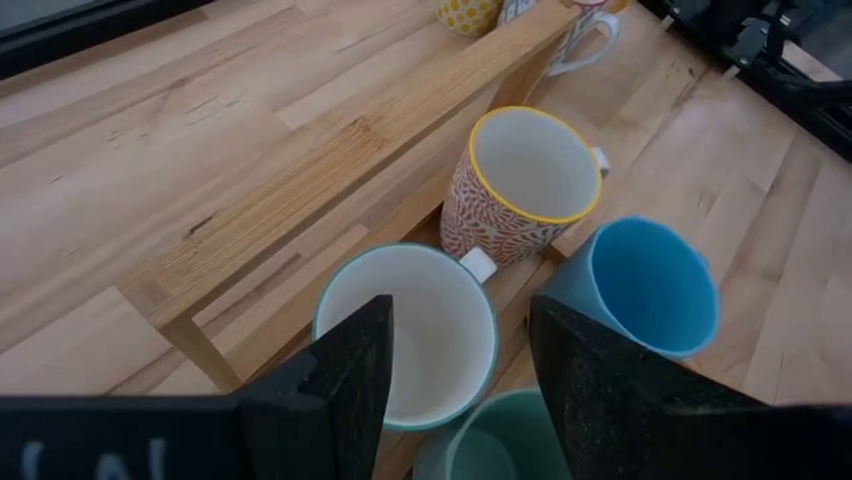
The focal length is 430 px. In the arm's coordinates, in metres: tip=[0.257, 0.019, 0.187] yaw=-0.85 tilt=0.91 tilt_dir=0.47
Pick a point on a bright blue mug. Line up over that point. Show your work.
Bright blue mug: at (643, 283)
Where the gripper would land: (354, 424)
Error right in the image ≈ 0.176 m
Error up in the image ≈ 0.084 m
Image right, in the arm's axes = (cos(yaw), sin(yaw)) = (cos(-0.85), sin(-0.85)) = (0.660, -0.751)
Image up, in the arm's axes = (-sin(yaw), cos(yaw)) = (0.751, 0.660)
Move = error right × image right + error up × image up = 0.176 × (0.660, -0.751) + 0.084 × (0.751, 0.660) = (0.179, -0.077) m
Target = tip + move = (0.257, 0.019) + (0.179, -0.077) = (0.436, -0.058) m
Distance to move = √(0.179² + (-0.077)²) = 0.195 m
Lined up to begin with (within 0.02 m)? 0.195 ≥ 0.02, so no
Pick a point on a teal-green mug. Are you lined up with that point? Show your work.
Teal-green mug: at (499, 440)
Where the gripper would land: (354, 424)
Error right in the image ≈ 0.093 m
Error up in the image ≈ -0.008 m
Image right, in the arm's axes = (cos(yaw), sin(yaw)) = (cos(-0.85), sin(-0.85)) = (0.660, -0.751)
Image up, in the arm's axes = (-sin(yaw), cos(yaw)) = (0.751, 0.660)
Move = error right × image right + error up × image up = 0.093 × (0.660, -0.751) + (-0.008) × (0.751, 0.660) = (0.055, -0.075) m
Target = tip + move = (0.257, 0.019) + (0.055, -0.075) = (0.312, -0.056) m
Distance to move = √(0.055² + (-0.075)²) = 0.093 m
Lined up (within 0.02 m)? 0.093 ≥ 0.02, so no
